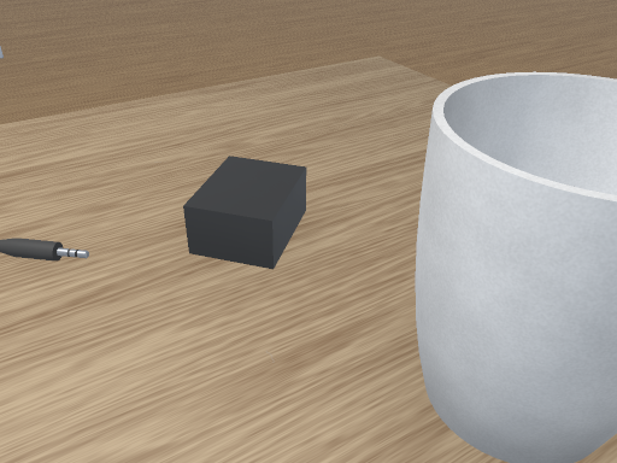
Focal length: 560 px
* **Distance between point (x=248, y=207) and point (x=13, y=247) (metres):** 0.105
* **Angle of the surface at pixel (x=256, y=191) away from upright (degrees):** 90
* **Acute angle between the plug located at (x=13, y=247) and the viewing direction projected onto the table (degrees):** 83
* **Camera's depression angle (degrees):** 34
